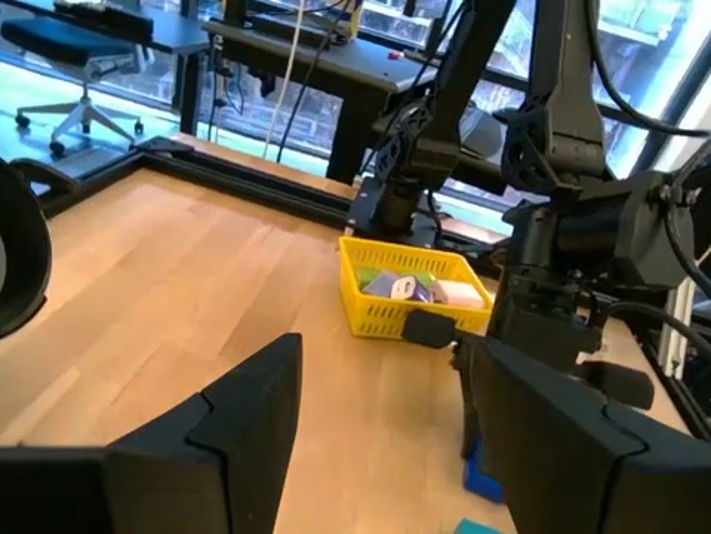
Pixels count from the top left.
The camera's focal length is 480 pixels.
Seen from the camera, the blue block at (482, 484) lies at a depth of 356 mm.
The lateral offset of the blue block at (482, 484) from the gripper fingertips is 95 mm right.
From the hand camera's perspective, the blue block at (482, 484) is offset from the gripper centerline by 215 mm down.
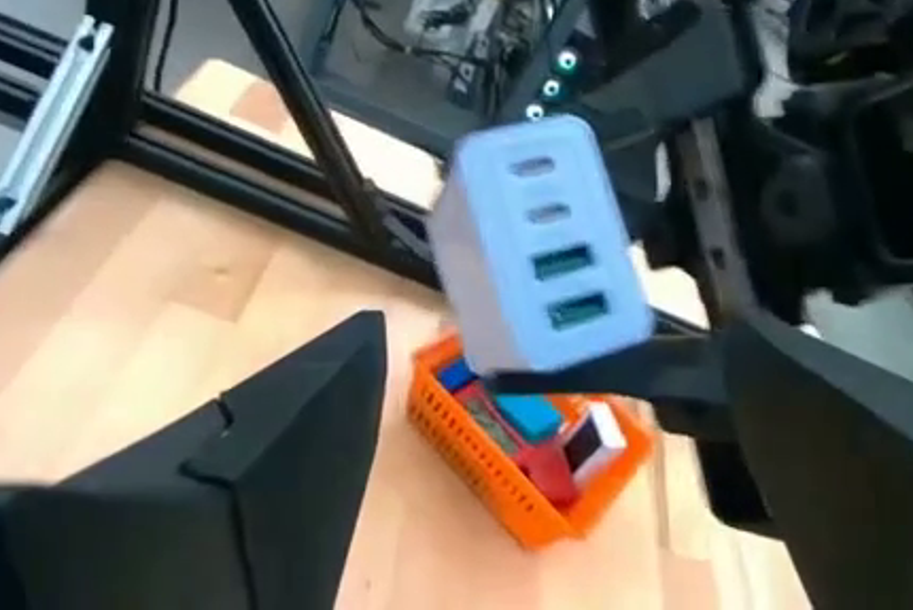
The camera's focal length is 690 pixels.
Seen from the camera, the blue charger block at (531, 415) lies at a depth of 477 mm.
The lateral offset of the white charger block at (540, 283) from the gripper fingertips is 3 mm left.
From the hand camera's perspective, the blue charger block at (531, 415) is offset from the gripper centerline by 237 mm down.
